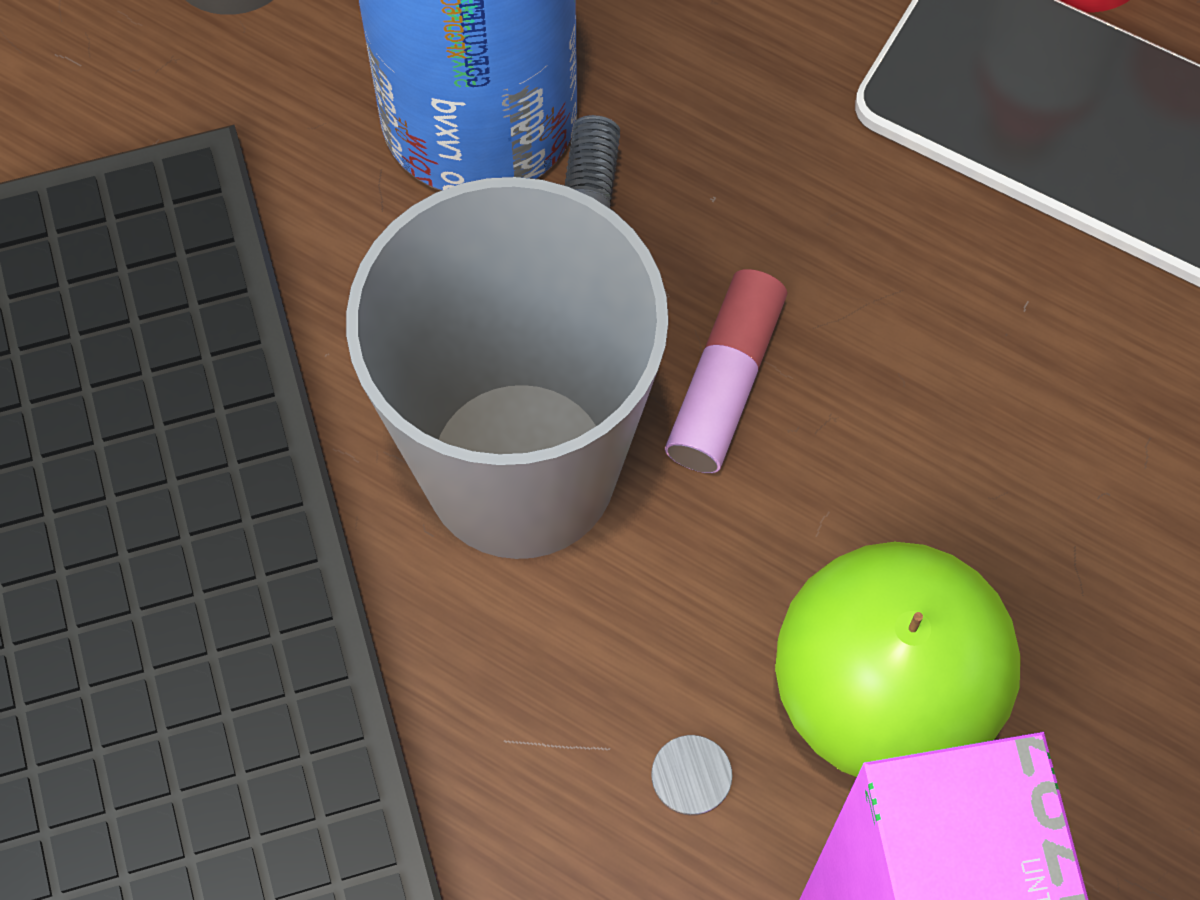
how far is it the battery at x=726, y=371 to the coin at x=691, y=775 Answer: About 12.5cm
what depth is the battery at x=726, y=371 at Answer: About 63.9cm
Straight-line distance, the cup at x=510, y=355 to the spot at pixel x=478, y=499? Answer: About 8.0cm
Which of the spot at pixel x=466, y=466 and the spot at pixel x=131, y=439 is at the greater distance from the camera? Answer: The spot at pixel x=131, y=439
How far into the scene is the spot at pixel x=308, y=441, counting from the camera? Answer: About 63.4cm
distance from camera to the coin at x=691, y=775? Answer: About 60.5cm
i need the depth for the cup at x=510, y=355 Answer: About 63.7cm
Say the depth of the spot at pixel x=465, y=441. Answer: About 64.5cm
